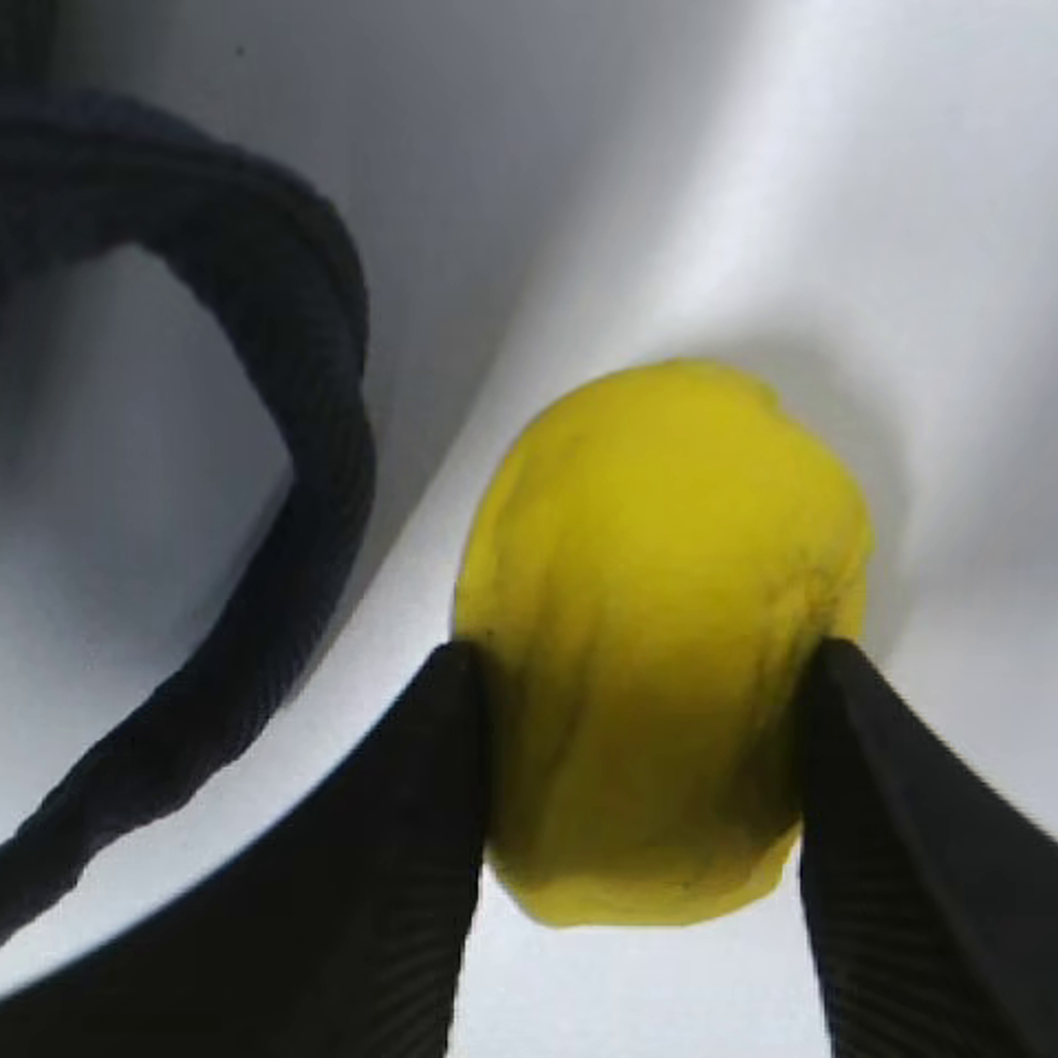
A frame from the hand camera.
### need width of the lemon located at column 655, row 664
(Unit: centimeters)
3.9 cm

